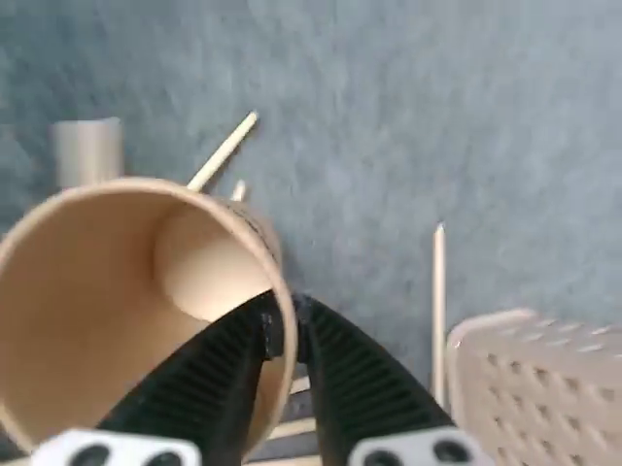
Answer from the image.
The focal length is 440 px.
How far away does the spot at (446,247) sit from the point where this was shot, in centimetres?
25.3 centimetres
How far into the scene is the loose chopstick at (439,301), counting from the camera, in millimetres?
248 millimetres
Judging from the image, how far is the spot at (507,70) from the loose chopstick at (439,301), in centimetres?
14.9 centimetres
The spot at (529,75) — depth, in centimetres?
27.7 centimetres
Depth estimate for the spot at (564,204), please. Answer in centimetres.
28.5 centimetres
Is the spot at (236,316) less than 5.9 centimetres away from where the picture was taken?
No
